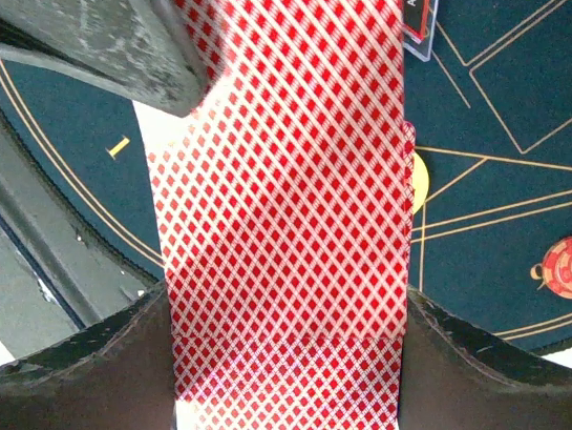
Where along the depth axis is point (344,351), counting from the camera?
11 centimetres.
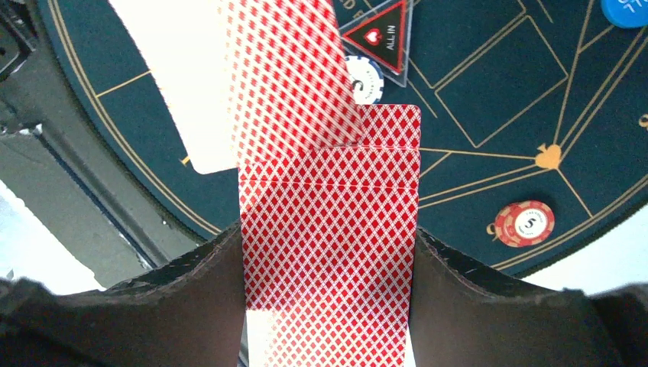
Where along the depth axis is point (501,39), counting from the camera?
25 centimetres.
